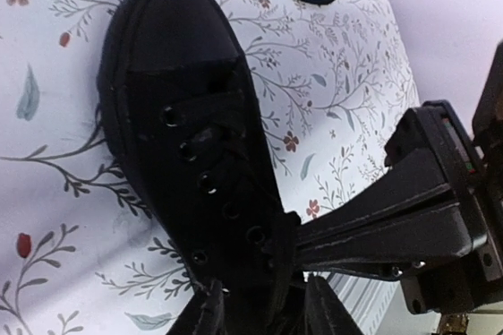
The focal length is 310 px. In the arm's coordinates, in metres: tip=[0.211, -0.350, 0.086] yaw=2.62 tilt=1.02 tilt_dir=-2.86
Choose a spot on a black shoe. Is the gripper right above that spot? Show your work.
Black shoe: at (180, 105)
Going straight down, the gripper lands at: (180, 264)
Offset right in the image ≈ -0.012 m
Offset up in the image ≈ 0.068 m
Image right, in the arm's axes = (cos(yaw), sin(yaw)) = (cos(2.62), sin(2.62)) = (-0.867, 0.498)
Image up, in the arm's axes = (-sin(yaw), cos(yaw)) = (-0.498, -0.867)
Move = offset right · image right + offset up · image up = -0.012 · (-0.867, 0.498) + 0.068 · (-0.498, -0.867) = (-0.023, -0.065) m
Target = tip + move = (0.211, -0.350) + (-0.023, -0.065) = (0.188, -0.415) m
Length of the move = √((-0.023)² + (-0.065)²) = 0.069 m
Lined up (within 0.02 m)? 0.069 ≥ 0.02, so no
